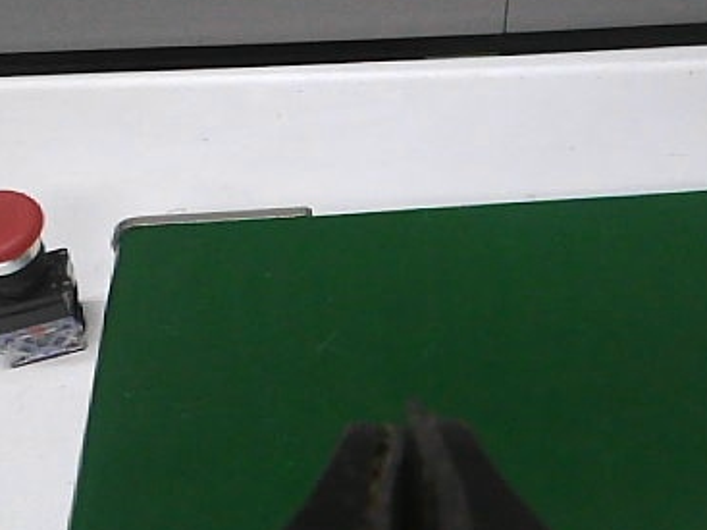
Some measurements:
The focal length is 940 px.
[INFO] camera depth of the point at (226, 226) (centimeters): 38.1
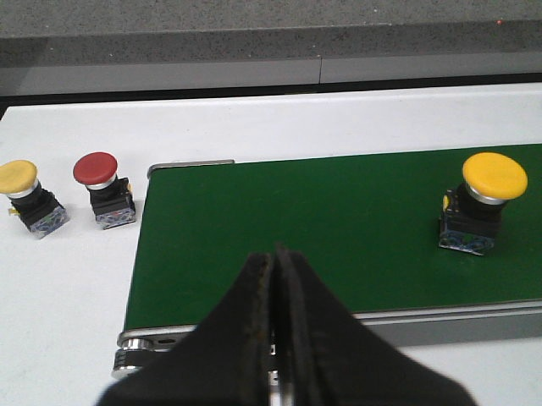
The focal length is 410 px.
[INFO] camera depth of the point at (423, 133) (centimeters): 49.9
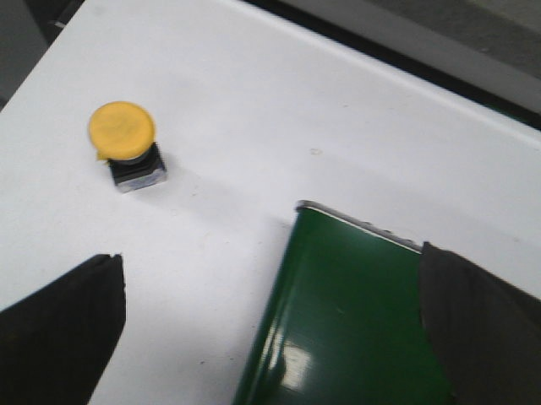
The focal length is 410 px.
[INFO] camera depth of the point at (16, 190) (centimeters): 29.3
